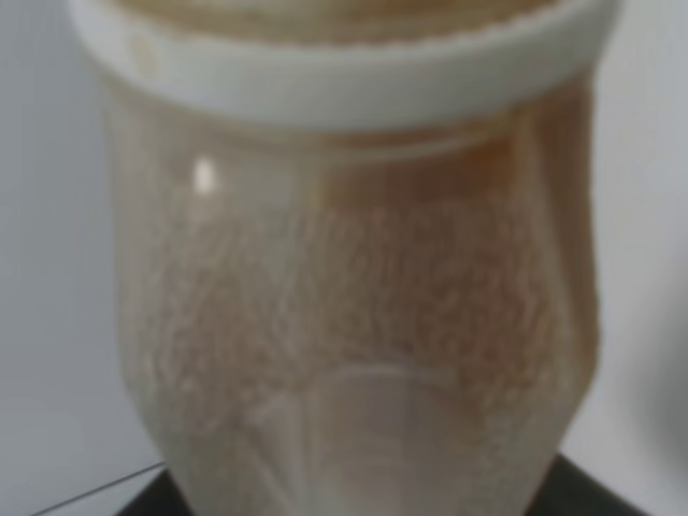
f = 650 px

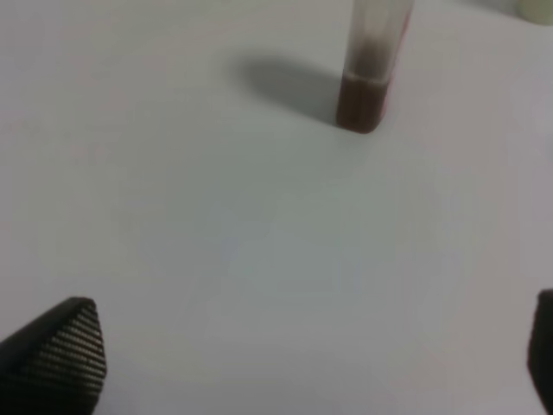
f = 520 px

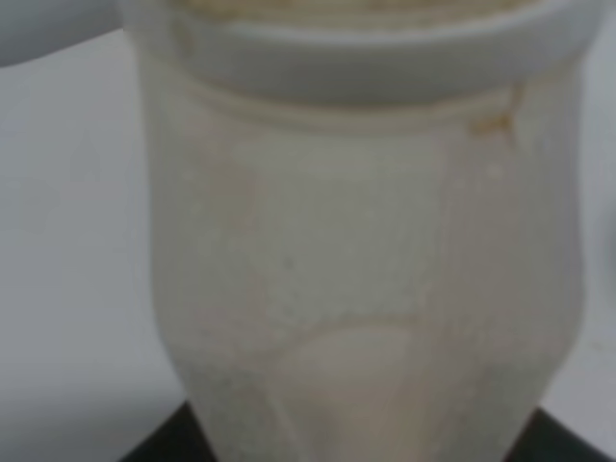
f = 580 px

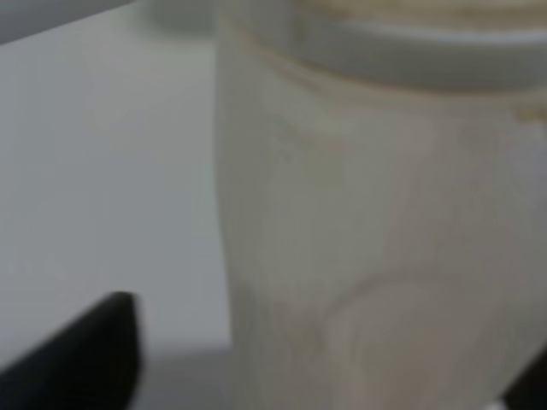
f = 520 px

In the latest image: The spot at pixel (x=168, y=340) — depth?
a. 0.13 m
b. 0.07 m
a

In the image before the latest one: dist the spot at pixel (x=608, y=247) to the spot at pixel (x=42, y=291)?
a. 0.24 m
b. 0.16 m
b

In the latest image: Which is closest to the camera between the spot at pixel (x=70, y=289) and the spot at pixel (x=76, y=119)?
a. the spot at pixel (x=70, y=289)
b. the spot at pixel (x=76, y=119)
a

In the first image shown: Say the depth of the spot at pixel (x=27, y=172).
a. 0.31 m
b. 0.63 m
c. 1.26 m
a

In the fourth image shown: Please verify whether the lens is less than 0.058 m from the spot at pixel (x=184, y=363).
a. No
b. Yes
a

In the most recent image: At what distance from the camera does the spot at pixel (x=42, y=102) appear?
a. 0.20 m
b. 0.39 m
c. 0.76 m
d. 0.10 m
a

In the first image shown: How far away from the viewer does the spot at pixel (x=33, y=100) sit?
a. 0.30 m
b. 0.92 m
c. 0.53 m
a

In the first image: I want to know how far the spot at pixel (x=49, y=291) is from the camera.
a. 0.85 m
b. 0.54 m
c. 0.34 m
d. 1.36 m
c

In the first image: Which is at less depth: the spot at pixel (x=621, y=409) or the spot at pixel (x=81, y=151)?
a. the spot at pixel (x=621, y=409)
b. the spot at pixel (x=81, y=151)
a

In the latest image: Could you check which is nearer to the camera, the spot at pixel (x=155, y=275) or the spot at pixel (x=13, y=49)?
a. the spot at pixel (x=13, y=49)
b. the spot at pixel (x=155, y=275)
b

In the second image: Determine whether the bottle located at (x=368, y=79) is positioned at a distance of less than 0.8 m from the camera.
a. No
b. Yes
b

